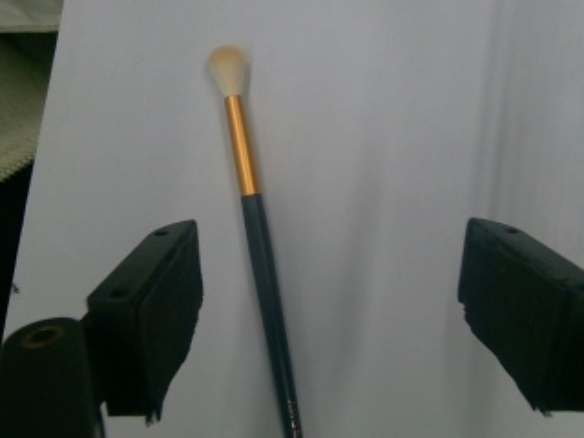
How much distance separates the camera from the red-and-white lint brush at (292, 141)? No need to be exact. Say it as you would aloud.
no red-and-white lint brush in this image
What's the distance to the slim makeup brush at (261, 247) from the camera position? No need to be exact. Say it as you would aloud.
fourteen centimetres
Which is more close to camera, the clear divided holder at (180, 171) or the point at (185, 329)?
not found
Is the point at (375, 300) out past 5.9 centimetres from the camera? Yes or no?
yes
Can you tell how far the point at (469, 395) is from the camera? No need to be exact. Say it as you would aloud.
fourteen centimetres
